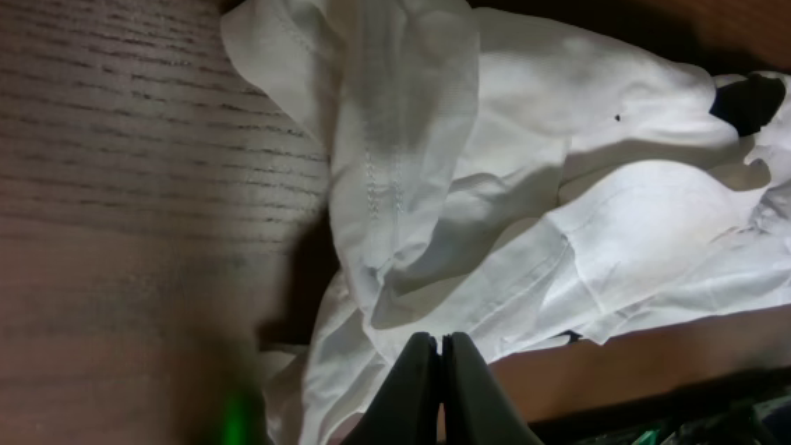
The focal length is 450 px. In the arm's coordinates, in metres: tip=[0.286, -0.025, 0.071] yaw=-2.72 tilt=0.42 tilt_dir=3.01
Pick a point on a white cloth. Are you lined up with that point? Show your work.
White cloth: pixel (554, 205)
Going straight down, the gripper lands at: (354, 151)
Gap right in the image ≈ 0.066 m
Gap up in the image ≈ -0.020 m
Image right, in the arm's axes = (cos(yaw), sin(yaw)) = (cos(-2.72), sin(-2.72)) = (-0.912, -0.409)
Image up, in the arm's axes = (-sin(yaw), cos(yaw)) = (0.409, -0.912)
Move = gap right * image right + gap up * image up = 0.066 * (-0.912, -0.409) + (-0.020) * (0.409, -0.912) = (-0.068, -0.009) m
Target = tip + move = (0.286, -0.025) + (-0.068, -0.009) = (0.218, -0.034) m
Length of the move = sqrt((-0.068)^2 + (-0.009)^2) = 0.069 m
Lined up (within 0.02 m)? 0.069 >= 0.02, so no
